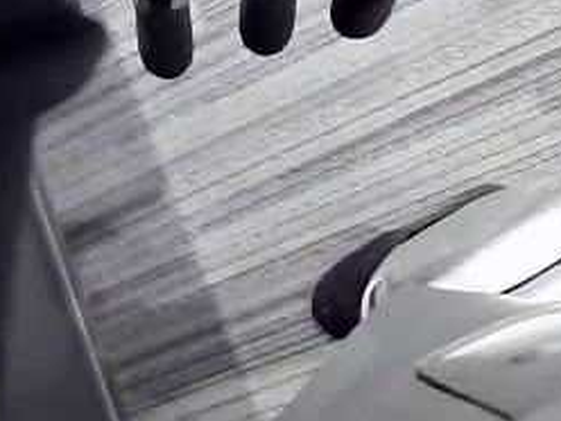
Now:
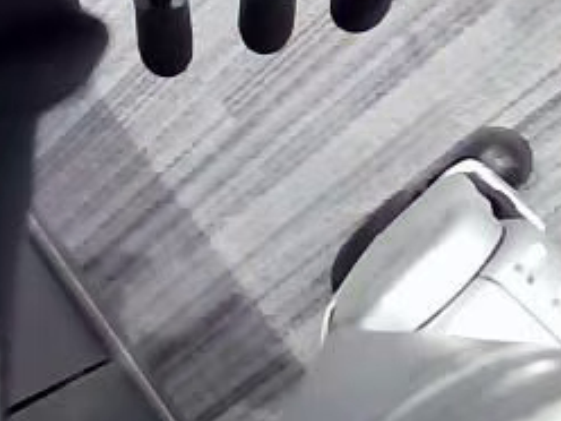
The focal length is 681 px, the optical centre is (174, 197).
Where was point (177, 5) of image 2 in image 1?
on the gripper
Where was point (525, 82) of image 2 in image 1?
[474, 56]
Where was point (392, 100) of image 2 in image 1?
[352, 44]
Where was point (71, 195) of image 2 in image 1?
hidden
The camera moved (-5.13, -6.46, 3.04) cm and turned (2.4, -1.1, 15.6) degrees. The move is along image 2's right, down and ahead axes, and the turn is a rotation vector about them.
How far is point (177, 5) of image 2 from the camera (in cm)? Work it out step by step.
In image 1: it moves with the camera, so can't triangulate
Depth by eye ~ 16.4 cm
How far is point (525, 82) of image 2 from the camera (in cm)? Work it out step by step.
In image 1: (474, 56)
Lens distortion: small
With the camera's turn undone = (474, 56) rotated by (-2.4, 1.1, -15.6) degrees = (441, 7)
Disparity in x = 441 - 525 = -84 px
Pixels from centre = 441 - 174 = 267 px
Depth = (focal length * move right - pixels from centre * move ahead) / disparity = (681 * (-5.13) - 267 * 3.04) / (-84) = (-3493.53 - 811.68) / (-84) = -4305.21 / (-84) = 51.3 cm
